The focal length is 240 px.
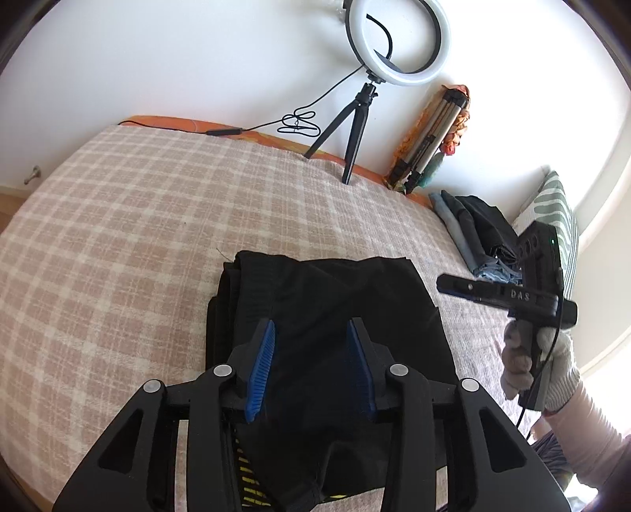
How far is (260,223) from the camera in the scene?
0.27m

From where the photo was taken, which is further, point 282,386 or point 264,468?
point 282,386

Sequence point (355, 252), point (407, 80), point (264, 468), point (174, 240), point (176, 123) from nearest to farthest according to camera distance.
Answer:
point (264, 468)
point (174, 240)
point (355, 252)
point (407, 80)
point (176, 123)

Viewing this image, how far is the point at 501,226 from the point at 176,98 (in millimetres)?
850

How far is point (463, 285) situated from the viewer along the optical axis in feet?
0.70

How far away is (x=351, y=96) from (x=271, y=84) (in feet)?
0.55

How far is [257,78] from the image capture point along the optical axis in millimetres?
374

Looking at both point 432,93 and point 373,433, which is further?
point 432,93

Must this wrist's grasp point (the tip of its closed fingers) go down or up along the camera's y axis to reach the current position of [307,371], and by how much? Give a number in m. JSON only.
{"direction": "down", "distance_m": 0.047}

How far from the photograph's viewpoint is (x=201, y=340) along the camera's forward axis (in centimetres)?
16.3

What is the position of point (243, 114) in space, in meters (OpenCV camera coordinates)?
(-0.145, -0.312, 0.432)

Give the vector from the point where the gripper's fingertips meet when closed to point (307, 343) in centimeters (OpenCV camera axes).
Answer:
(-0.3, 2.8, 5.1)

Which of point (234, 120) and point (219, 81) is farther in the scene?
point (234, 120)

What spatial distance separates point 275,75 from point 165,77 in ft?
0.79

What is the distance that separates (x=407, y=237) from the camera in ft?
1.31

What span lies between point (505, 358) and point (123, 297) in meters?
0.40

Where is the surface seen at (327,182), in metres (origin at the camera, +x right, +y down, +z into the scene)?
(0.026, -0.136, 0.400)

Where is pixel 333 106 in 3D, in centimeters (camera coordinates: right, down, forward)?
(4.7, -32.7, 43.6)

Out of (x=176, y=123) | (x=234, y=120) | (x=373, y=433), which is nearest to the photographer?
(x=373, y=433)

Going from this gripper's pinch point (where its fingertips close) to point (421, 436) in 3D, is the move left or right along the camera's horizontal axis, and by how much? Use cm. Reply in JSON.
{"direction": "right", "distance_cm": 2.9}

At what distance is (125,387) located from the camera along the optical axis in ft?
0.37

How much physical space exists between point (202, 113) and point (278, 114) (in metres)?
0.17

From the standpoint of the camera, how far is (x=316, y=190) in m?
0.37

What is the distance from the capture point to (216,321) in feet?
0.54

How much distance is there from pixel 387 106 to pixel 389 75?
0.11m

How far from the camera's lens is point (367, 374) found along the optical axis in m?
0.08

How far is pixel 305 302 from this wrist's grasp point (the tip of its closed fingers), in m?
0.07
